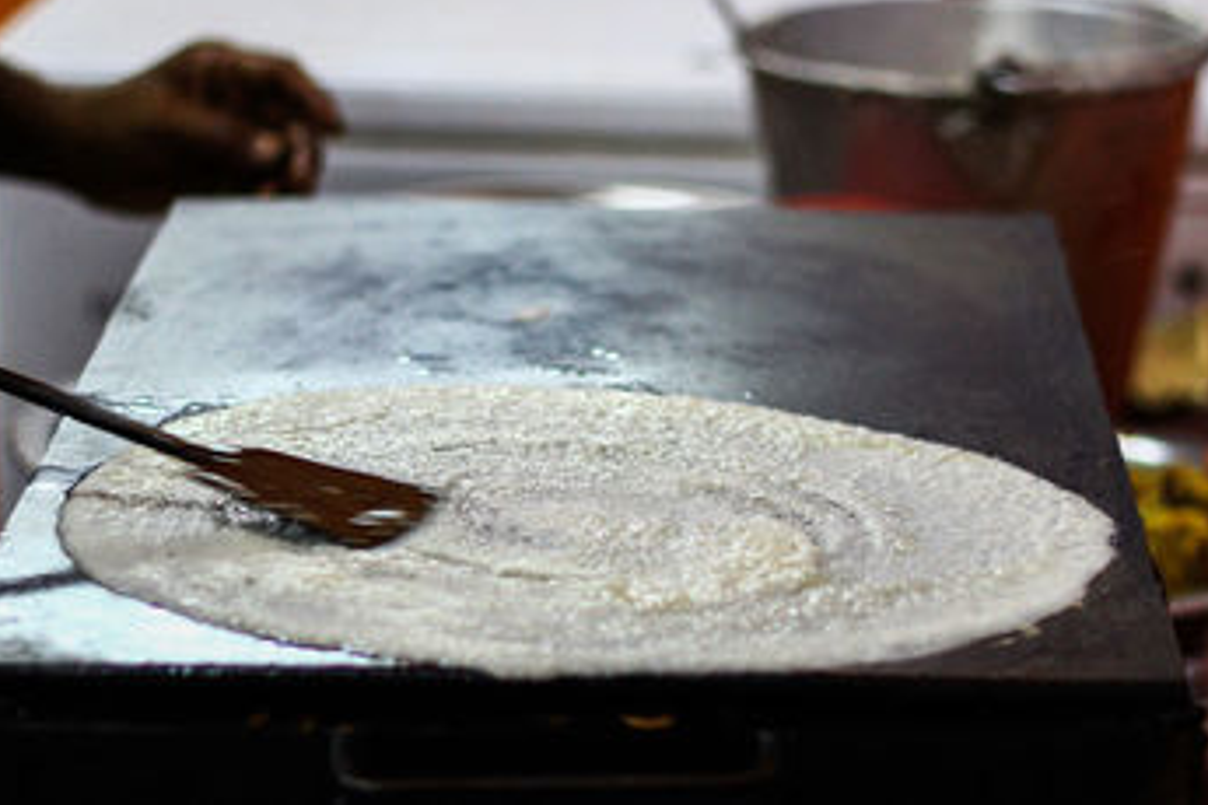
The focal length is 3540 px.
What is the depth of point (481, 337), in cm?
159.7
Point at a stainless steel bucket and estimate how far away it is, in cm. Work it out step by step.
Pixel: (996, 120)
Endpoints: (740, 47), (1178, 173)
Size in the image = sqrt((1178 - 740)^2 + (173 - 47)^2) = 456 px
True size ≈ 27.0 cm
Depth = focal length * true size / size in the image = 3540 * 27.0 / 456 = 209.6 cm
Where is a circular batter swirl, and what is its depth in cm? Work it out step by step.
Pixel: (607, 533)
Endpoints: (61, 523), (1111, 554)
Size in the image = sqrt((1111 - 61)^2 + (554 - 523)^2) = 1050 px
True size ≈ 42.7 cm
Depth = focal length * true size / size in the image = 3540 * 42.7 / 1050 = 144.0 cm
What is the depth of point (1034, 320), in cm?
161.4
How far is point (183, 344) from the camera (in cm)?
157.6
